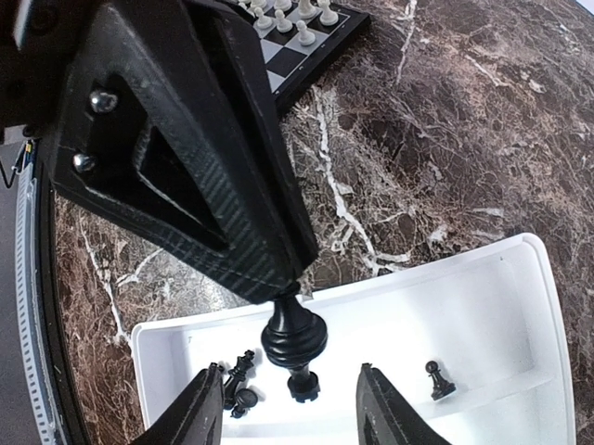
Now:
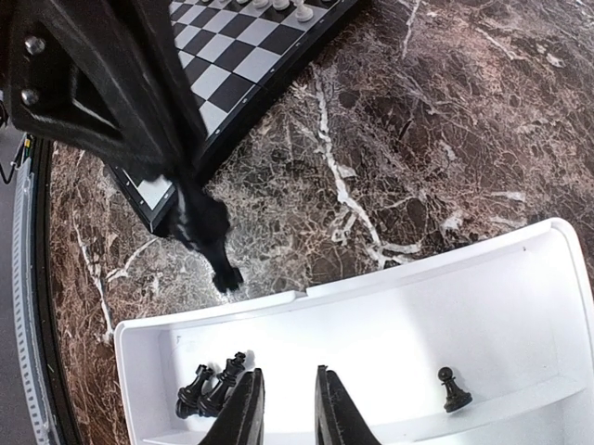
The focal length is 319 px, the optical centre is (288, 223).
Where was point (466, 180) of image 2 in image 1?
[451, 198]
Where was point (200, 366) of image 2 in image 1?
[212, 364]
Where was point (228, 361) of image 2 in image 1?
[239, 358]
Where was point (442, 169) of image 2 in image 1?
[429, 187]
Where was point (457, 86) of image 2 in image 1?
[445, 111]
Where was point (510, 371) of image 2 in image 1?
[489, 364]
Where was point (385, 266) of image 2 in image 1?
[379, 273]
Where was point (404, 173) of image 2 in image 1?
[396, 191]
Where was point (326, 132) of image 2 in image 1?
[326, 151]
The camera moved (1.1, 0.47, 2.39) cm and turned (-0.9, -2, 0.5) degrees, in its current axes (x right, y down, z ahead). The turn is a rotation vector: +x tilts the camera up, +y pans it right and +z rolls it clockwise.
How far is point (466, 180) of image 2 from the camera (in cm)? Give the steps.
In image 1: (451, 198)
Lens distortion: too large to triangulate
Estimated depth ≈ 17.1 cm
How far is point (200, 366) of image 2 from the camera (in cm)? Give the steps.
In image 1: (212, 364)
Lens distortion: too large to triangulate
Estimated depth ≈ 18.7 cm
